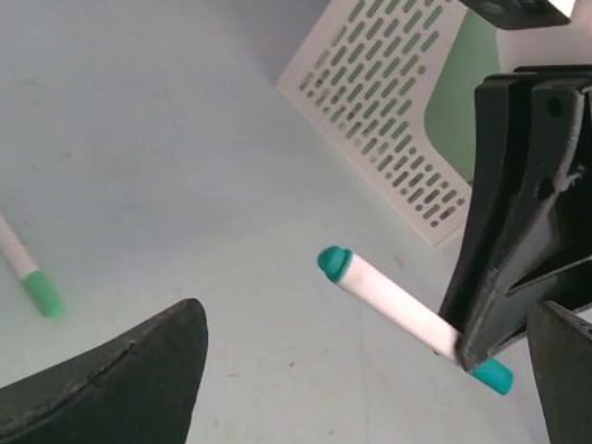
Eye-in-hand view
### Say how far the surface at x=63, y=112 is from the surface at x=193, y=176. (in centimeters) Format: JSON
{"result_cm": 11.1}

### What's the depth of the surface at x=34, y=57 in this frame? (in centimeters) Format: JSON
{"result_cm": 49.3}

### please estimate depth for the surface at x=193, y=176
(in centimeters) Format: JSON
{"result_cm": 50.6}

### Need the closer of the surface at x=63, y=112 and the surface at x=387, y=134 to the camera. Format: JSON
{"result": "surface at x=63, y=112"}

### Can you tell me which is farther away, the surface at x=380, y=333 or the surface at x=560, y=430? Format: JSON
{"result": "surface at x=380, y=333"}

### What distance separates the surface at x=380, y=333 from the surface at x=379, y=51? (in centimeters) Format: JSON
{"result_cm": 27.2}

### What's the camera's distance to the surface at x=379, y=51? (in centimeters) Format: JSON
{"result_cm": 54.6}

